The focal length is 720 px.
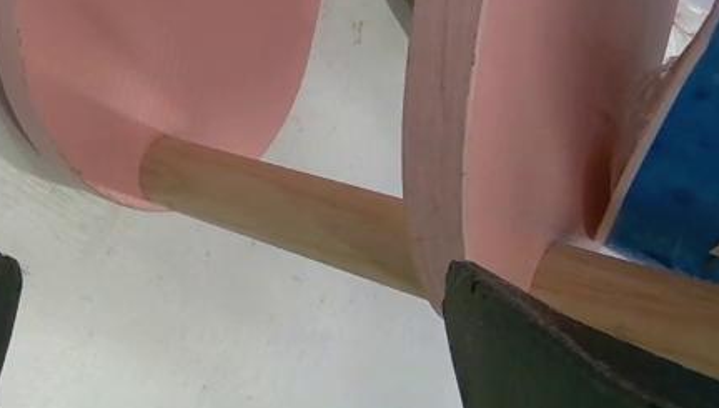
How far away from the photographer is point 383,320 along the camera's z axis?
608 mm

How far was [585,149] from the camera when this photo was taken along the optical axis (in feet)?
0.731

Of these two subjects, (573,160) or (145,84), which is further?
(145,84)

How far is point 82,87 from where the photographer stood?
0.850 feet

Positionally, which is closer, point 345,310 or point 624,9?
point 624,9

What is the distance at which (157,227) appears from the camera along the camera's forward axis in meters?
0.352

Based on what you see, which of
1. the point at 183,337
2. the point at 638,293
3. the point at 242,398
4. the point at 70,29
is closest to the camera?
the point at 638,293

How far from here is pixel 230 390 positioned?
0.441 metres

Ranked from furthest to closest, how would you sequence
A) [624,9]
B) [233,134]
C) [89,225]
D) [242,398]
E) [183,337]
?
[242,398] → [183,337] → [233,134] → [89,225] → [624,9]

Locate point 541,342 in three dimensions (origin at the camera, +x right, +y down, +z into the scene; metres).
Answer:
(0.024, 0.019, 0.104)

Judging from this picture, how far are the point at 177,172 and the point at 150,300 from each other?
106 mm

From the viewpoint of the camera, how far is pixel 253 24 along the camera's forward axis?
13.25 inches

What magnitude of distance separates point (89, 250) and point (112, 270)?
0.064 feet

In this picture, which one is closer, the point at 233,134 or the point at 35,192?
the point at 35,192

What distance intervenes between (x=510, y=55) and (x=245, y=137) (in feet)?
0.695

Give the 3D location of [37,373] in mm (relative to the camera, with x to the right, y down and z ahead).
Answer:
(-144, 76, 307)

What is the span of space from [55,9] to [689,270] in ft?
0.704

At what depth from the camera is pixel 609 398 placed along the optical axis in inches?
3.38

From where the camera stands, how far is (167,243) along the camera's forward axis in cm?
36.0

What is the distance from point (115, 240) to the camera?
32.9cm

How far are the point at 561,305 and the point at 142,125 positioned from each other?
0.582 ft

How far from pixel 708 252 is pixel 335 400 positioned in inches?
16.18

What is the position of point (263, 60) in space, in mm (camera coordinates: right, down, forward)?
(-48, -70, 350)
